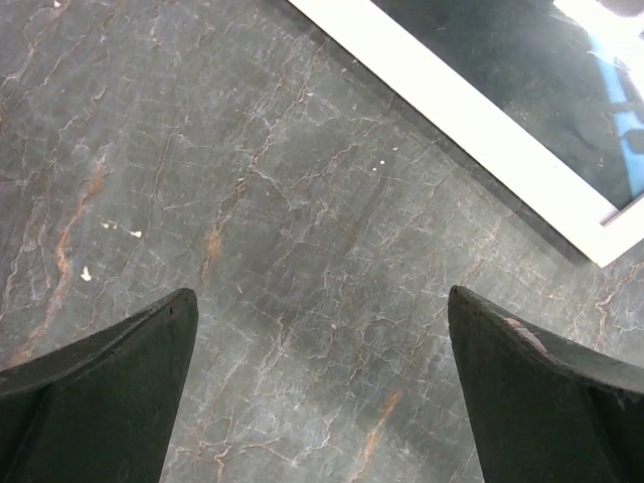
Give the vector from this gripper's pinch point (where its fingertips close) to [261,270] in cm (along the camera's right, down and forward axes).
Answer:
(-4.3, 0.1, 16.2)

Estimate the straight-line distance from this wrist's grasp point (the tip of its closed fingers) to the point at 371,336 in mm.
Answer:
168

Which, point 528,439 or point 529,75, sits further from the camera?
point 529,75

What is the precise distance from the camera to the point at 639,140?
30.5 centimetres

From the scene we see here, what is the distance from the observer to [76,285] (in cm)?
31.6

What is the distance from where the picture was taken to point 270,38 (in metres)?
0.320

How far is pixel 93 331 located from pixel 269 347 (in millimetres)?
129

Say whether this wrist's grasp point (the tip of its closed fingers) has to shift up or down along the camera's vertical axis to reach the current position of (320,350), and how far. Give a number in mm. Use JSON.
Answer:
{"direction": "down", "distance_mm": 58}

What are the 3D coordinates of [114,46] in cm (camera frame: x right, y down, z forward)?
(-15.5, -14.5, 32.4)

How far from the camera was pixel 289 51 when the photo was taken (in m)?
0.319

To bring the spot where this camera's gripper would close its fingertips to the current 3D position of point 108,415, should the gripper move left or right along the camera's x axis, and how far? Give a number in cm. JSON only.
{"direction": "left", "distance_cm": 4.3}

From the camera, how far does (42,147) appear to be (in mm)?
322

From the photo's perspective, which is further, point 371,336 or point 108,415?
point 371,336

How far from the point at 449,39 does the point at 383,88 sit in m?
0.058

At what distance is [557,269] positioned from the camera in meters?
0.304

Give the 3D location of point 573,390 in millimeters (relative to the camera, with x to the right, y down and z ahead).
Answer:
(43, 25, 73)

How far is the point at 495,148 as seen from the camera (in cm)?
30.7

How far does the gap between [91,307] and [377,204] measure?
220mm

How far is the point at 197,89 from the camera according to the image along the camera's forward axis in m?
0.320

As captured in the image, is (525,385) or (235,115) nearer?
(525,385)

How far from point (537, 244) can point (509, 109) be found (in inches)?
3.87

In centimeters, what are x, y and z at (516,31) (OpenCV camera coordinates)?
(14.1, -15.2, 31.2)

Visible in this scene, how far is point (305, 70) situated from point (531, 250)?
0.207 meters

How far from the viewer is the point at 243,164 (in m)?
0.316

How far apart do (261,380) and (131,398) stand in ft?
0.718
